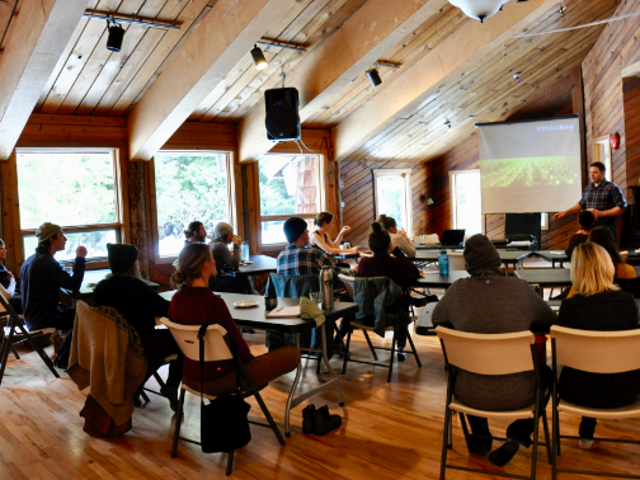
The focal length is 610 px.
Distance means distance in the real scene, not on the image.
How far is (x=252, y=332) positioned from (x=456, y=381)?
402 cm

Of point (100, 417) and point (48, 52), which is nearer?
point (100, 417)

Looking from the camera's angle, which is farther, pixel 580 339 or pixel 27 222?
pixel 27 222

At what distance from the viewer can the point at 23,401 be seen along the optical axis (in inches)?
181

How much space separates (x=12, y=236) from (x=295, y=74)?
372 cm

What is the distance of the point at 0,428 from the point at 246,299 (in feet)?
5.84

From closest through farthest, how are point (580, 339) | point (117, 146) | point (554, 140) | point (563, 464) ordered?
point (580, 339), point (563, 464), point (117, 146), point (554, 140)

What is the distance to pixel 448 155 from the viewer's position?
1190cm

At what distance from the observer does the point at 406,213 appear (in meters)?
11.6

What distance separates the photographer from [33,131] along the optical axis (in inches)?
271

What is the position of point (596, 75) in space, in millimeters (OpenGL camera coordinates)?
(4296, 2559, -9240)

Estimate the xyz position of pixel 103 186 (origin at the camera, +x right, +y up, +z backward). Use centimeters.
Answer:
(-261, 65, -750)

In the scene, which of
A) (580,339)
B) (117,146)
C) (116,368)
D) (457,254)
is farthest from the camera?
(117,146)

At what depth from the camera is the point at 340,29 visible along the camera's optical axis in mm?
6802

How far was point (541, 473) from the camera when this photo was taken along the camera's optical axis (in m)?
2.93

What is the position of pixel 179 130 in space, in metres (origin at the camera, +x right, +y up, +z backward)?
(-1.82, 1.43, -8.02)

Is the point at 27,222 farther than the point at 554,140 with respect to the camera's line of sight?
No

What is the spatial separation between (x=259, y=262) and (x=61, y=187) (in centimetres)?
249

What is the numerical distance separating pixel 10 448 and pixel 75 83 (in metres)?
4.15

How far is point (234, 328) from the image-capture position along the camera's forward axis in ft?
10.7

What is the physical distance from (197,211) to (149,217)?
0.76 metres

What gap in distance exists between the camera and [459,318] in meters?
2.84

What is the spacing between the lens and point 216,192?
8.56 metres
